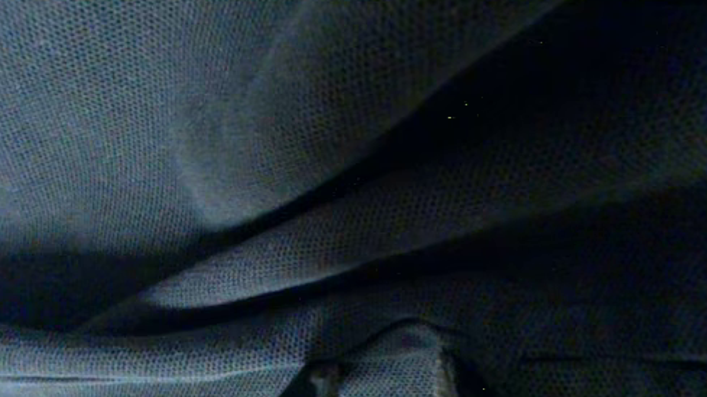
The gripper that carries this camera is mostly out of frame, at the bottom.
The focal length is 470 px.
Do you know how far the fingertips are from the garment near (363, 162)? Give it in m. 0.046 m
